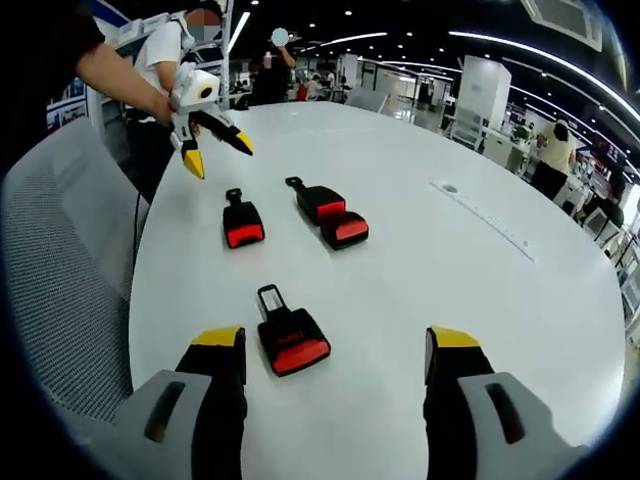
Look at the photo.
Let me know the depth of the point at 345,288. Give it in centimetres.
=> approx. 22.9 centimetres
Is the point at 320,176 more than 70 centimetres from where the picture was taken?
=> no
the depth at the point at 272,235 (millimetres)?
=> approx. 291 millimetres
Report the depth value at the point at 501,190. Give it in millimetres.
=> approx. 525 millimetres
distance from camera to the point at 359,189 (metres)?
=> approx. 0.407 metres
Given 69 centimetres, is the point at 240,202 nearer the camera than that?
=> yes
